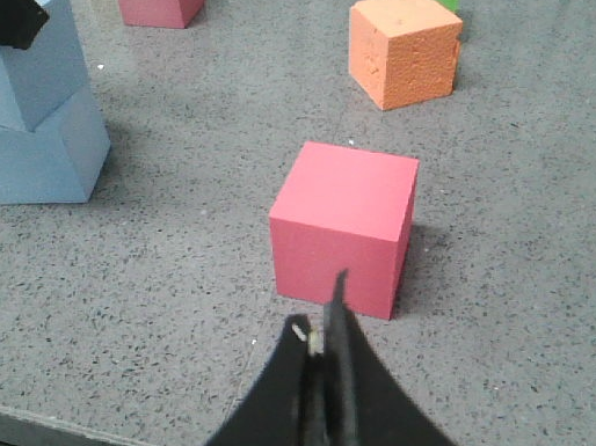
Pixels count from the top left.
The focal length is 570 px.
Please estimate how far the red cube seen at (344, 226) lies from the point at (157, 8). Measure in millimeters. Roughly is fine. Spell it out.
Answer: three hundred sixty-two millimetres
Please estimate how far the point at (326, 443) lies from the point at (408, 57). Measure in millimeters. Roughly is fine. Spell it out.
Answer: three hundred forty-three millimetres
Please estimate how far the point at (180, 167) lies from the point at (300, 326). Measure in millimeters. Roughly is fine. Spell it out.
Answer: three hundred millimetres
Please estimate how far the point at (411, 139) lies from the point at (322, 231). Measure in millimeters. Roughly is fine. Spell it out.
Answer: one hundred sixty-seven millimetres
How far off is the point at (326, 443) from whoever took this picture? Measure in millimeters. Roughly is fine. Spell it out.
Answer: one hundred four millimetres
Which is farther from the spot the photo was taken from, the red cube seen at (344, 226) or the point at (411, 139)?
Answer: the point at (411, 139)
